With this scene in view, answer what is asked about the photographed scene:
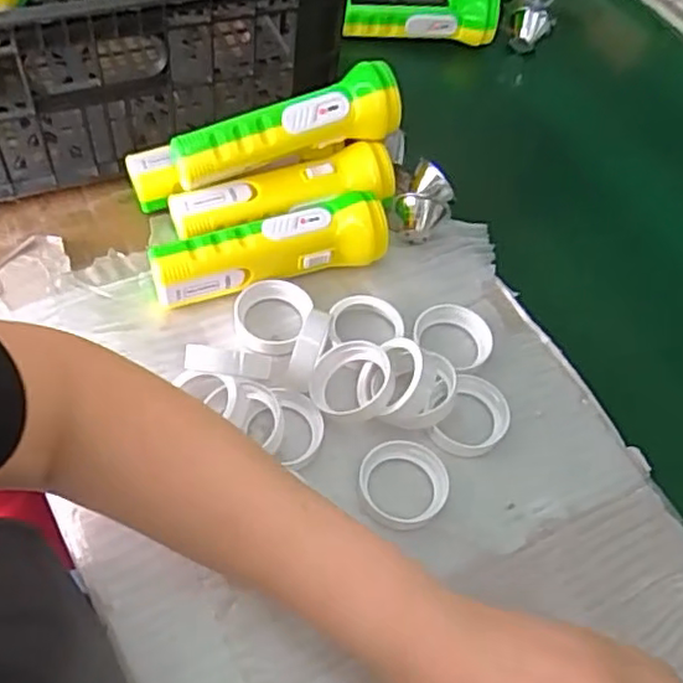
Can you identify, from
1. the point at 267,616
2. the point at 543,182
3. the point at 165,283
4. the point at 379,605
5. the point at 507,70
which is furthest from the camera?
the point at 543,182

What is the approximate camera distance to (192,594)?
0.361 meters

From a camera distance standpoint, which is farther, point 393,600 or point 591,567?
point 591,567

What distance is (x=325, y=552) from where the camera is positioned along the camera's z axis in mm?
295

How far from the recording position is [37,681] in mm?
191

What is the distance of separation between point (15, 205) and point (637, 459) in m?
0.458

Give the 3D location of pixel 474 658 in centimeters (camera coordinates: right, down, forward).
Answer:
(5.3, 12.8, 27.1)

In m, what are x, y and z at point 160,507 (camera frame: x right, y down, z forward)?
(-0.081, 0.075, 0.299)

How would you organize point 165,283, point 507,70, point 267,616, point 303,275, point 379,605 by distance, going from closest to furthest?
point 379,605 → point 267,616 → point 165,283 → point 303,275 → point 507,70

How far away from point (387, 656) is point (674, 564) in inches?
8.30

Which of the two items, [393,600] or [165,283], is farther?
[165,283]

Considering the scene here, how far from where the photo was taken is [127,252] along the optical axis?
0.496 m

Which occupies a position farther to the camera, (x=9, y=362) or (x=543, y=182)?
(x=543, y=182)

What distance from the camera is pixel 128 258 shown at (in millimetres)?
494

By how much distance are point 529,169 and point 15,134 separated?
50.3 centimetres

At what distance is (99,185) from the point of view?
526 mm

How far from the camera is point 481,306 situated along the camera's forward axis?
0.501m

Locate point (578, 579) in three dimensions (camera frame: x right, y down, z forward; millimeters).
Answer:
(133, 136, 389)

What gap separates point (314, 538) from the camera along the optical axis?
299mm

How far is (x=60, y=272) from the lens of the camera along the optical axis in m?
0.475

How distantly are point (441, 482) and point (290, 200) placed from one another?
22.2 cm

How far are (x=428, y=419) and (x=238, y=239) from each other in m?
0.169

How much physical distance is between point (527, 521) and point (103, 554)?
247 mm
